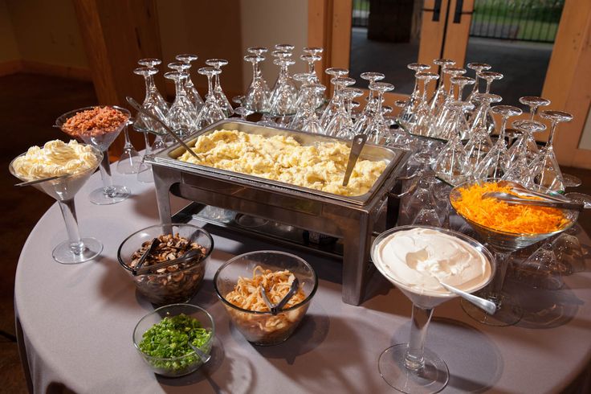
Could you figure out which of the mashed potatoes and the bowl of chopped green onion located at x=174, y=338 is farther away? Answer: The mashed potatoes.
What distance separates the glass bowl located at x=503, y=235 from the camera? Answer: Approximately 120 cm.
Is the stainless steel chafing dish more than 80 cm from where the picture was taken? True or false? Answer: True.
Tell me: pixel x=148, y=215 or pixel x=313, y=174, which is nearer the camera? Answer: Pixel x=313, y=174.
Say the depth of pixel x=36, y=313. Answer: Approximately 128 cm.
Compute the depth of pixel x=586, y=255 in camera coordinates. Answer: Approximately 147 cm.
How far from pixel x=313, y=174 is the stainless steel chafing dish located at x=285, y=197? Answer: Approximately 11 cm.
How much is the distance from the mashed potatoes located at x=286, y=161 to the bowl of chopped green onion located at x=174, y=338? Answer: Approximately 48 cm.
